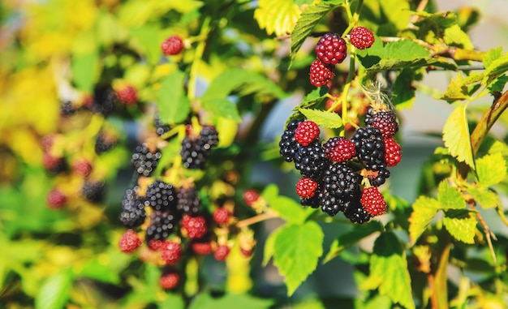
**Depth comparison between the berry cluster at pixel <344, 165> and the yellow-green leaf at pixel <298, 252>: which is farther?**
the yellow-green leaf

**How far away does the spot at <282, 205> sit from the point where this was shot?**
approximately 485 mm

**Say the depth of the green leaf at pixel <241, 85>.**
approximately 511 mm

